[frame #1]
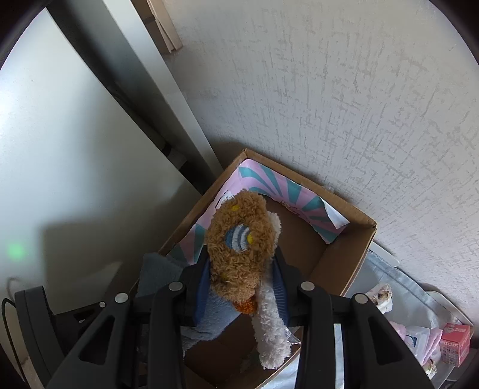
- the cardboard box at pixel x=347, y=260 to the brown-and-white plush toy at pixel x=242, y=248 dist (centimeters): 11.7
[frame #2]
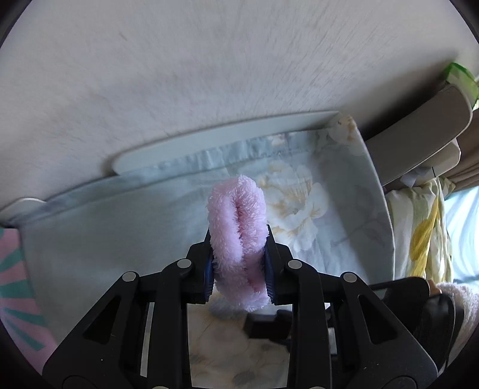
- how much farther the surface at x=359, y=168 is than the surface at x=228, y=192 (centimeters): 14.2
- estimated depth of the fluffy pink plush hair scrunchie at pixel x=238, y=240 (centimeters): 9.1
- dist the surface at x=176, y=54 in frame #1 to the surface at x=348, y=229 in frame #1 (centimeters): 25.3
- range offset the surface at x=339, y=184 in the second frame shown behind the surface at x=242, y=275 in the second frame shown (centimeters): 16.2
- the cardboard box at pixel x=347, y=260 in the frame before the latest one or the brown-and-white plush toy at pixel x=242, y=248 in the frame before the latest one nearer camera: brown-and-white plush toy
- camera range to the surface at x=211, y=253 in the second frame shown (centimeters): 9.1
